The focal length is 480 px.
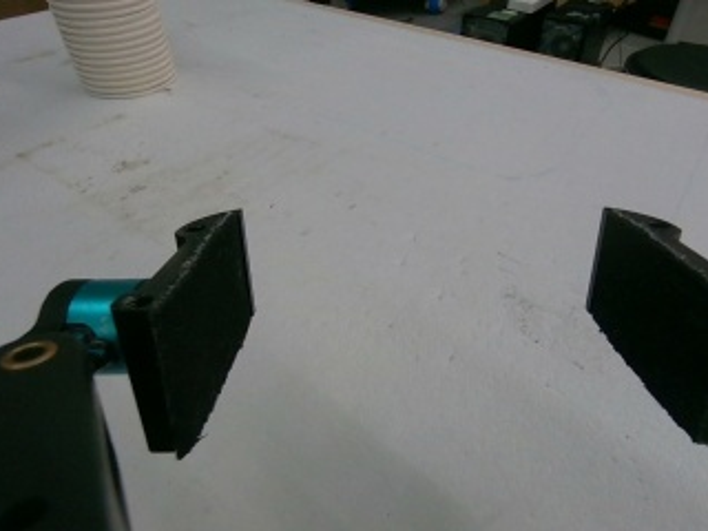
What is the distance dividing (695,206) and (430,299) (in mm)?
169

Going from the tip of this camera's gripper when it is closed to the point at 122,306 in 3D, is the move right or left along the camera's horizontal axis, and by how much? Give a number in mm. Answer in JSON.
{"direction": "left", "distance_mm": 50}

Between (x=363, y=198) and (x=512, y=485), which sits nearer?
(x=512, y=485)

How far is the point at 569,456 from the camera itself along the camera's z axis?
0.157 m

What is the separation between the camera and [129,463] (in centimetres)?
16.4

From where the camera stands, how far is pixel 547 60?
1.372 ft

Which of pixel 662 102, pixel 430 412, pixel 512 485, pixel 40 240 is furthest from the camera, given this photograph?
pixel 662 102

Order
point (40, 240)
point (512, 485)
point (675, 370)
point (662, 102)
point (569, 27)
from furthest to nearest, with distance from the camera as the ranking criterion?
1. point (569, 27)
2. point (662, 102)
3. point (40, 240)
4. point (512, 485)
5. point (675, 370)

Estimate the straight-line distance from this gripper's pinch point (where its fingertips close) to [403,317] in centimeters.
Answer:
9.5

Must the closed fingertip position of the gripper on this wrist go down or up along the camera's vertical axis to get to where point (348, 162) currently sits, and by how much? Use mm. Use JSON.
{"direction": "up", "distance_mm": 70}

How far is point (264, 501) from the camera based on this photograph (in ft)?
0.499

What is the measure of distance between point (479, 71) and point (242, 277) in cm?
35.6

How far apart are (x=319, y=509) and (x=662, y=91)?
0.398 meters

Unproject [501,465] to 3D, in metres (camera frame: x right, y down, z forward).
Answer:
(0.049, 0.066, 0.156)

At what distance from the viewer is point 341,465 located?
15.9 cm

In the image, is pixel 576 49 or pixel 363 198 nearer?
pixel 363 198

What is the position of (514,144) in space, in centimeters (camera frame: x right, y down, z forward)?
(10.6, -8.0, 31.1)

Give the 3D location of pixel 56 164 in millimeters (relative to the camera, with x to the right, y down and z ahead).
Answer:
(-185, -63, 310)

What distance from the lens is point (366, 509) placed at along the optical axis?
0.487 feet

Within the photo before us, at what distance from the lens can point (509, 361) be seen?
7.33 inches

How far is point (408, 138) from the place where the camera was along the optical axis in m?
0.322

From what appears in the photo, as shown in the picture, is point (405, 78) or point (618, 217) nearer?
point (618, 217)

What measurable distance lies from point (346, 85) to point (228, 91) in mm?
93

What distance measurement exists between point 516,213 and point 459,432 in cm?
13.6

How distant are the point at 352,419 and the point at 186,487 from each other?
58 mm

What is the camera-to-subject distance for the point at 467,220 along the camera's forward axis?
0.253 metres

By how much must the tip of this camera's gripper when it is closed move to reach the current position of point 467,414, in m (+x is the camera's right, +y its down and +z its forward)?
(0.025, 0.047, 0.059)
